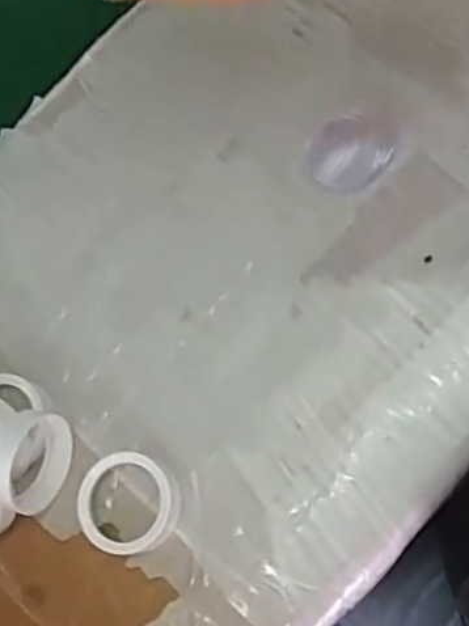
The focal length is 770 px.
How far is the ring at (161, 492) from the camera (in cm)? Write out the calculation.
Endpoints: (127, 451), (127, 557)
Real size ~ 5.7 cm
Size in the image = 557 - 451 = 106 px
Depth = focal length * real size / size in the image = 770 * 5.7 / 106 = 41.4 cm
